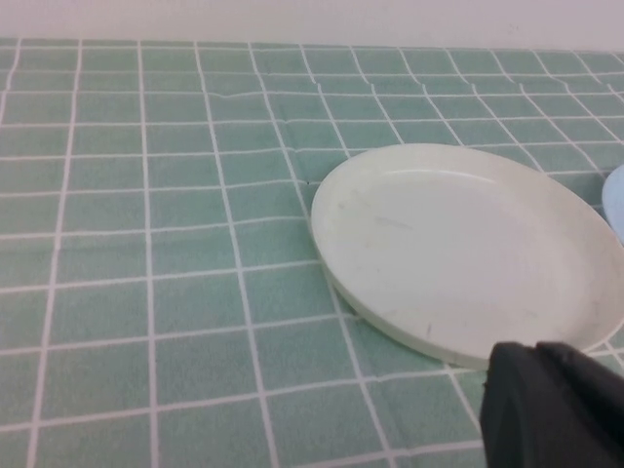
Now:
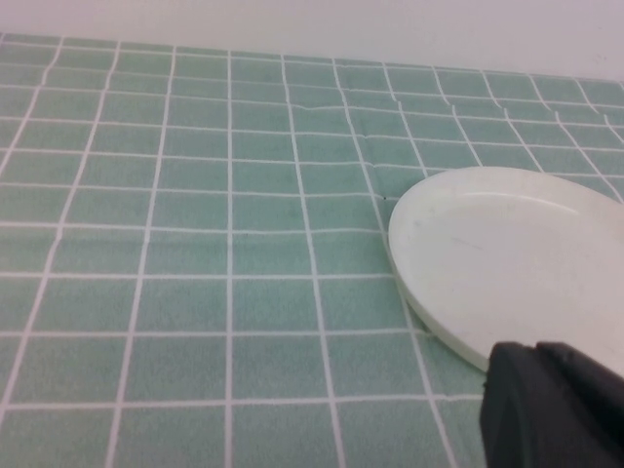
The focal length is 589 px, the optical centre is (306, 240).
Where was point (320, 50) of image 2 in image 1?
[235, 35]
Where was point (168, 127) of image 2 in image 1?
[76, 125]
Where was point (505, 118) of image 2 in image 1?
[424, 94]
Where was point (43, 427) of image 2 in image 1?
out of view
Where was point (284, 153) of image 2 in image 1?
[202, 144]
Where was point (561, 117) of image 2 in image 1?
[478, 89]
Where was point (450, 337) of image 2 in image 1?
[377, 318]
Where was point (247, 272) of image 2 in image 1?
[168, 271]
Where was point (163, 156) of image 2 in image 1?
[72, 156]
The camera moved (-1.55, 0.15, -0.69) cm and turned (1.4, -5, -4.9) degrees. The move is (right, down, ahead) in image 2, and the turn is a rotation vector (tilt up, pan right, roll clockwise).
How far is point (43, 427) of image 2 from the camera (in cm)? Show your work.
In image 1: out of view, so can't triangulate
Depth by eye: about 26.6 cm
